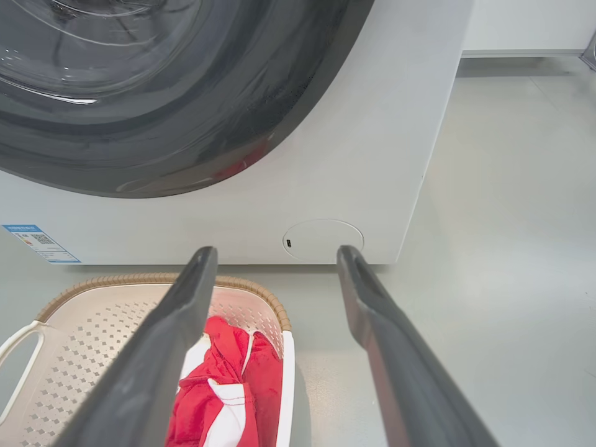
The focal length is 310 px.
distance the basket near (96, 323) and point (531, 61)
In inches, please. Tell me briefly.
Looks like 48.7 inches.
